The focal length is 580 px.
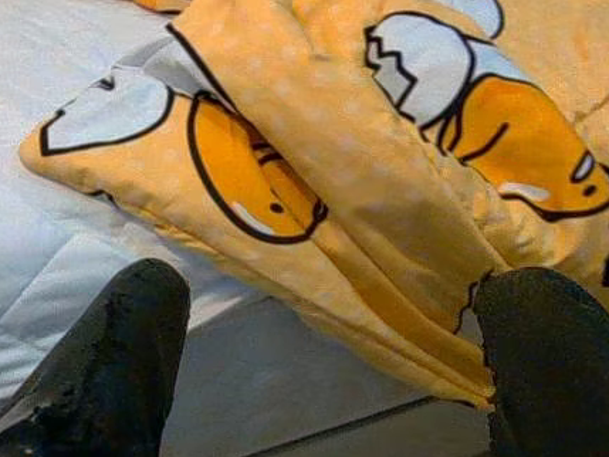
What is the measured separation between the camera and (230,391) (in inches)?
19.30

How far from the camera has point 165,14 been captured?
2.052ft

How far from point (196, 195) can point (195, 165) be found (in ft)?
0.079

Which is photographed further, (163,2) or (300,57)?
(163,2)

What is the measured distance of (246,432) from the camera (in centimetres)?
54.2

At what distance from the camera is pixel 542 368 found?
8.1cm

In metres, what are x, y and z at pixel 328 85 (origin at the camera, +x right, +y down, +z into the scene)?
(0.017, -0.100, 0.408)

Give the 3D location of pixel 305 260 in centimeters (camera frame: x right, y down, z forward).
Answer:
(0.1, 2.3, 41.1)

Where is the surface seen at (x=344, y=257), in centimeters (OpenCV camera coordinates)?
(2.9, 2.2, 43.0)

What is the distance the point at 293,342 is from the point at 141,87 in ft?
0.792

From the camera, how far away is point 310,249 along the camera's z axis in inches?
16.22

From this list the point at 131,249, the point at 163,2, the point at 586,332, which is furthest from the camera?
the point at 163,2

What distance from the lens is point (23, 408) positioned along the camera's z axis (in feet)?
0.200

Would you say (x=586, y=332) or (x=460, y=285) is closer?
(x=586, y=332)

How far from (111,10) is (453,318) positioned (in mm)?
486

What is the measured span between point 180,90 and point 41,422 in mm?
424

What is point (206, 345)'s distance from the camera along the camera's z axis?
438mm

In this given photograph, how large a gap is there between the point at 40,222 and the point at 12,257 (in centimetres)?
3.1

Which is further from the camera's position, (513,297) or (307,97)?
(307,97)

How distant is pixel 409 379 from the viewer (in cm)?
47.8

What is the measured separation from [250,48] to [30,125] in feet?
0.630

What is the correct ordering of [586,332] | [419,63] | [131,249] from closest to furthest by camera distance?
[586,332], [131,249], [419,63]

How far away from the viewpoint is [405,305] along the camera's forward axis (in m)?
0.453
